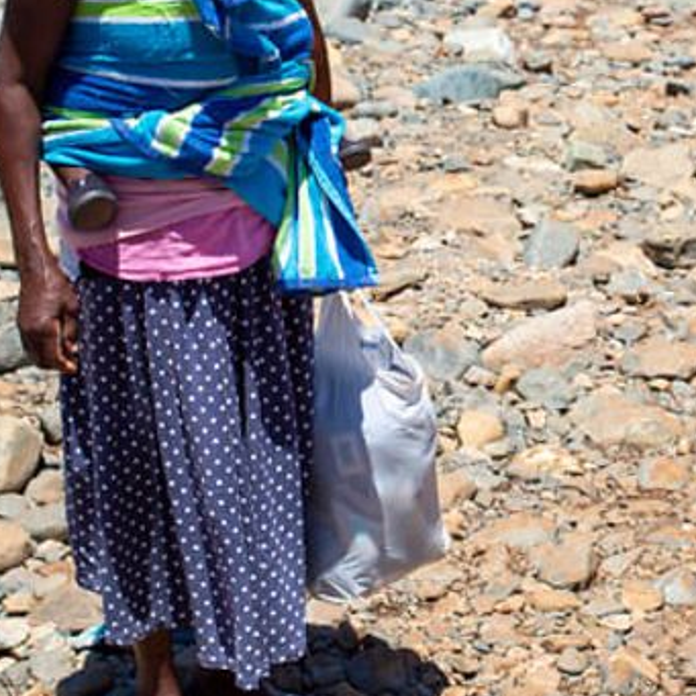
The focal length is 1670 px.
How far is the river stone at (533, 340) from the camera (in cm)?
402.3
